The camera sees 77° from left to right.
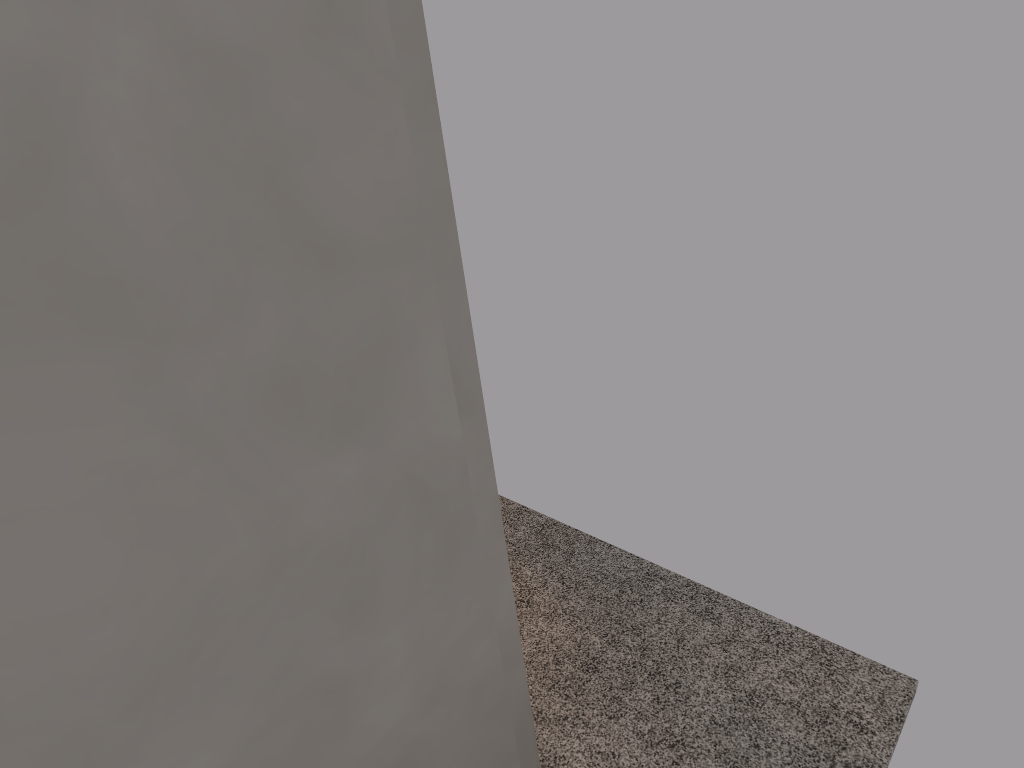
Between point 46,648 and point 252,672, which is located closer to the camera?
point 46,648

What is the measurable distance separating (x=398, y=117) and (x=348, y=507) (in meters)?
0.730

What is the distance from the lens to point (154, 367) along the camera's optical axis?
92.1cm

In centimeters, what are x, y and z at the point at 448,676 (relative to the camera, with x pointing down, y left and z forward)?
(72.4, 15.7, 158.0)

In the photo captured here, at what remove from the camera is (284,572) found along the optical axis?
1.160 m

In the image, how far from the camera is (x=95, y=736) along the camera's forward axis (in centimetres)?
97.0

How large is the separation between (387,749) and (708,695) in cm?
123.1

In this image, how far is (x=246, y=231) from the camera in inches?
38.52

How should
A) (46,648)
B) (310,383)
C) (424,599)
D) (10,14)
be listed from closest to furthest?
(10,14) → (46,648) → (310,383) → (424,599)

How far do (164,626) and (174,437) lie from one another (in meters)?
0.312

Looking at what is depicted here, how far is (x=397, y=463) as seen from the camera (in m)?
1.307

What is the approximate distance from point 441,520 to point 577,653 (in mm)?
1281

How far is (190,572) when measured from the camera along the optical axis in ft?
3.370

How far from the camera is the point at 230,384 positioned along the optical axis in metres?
1.011

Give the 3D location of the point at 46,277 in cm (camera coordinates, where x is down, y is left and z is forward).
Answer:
(-13.4, 58.7, 80.4)

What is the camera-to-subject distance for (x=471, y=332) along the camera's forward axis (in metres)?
1.386

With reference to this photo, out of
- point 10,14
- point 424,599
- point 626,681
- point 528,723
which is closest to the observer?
point 10,14

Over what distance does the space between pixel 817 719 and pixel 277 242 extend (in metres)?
2.174

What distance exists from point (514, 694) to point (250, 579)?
1009mm

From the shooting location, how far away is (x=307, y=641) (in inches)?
48.50

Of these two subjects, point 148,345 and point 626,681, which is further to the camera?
point 626,681

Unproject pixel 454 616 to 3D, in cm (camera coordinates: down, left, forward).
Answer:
(56.4, 13.9, 154.8)
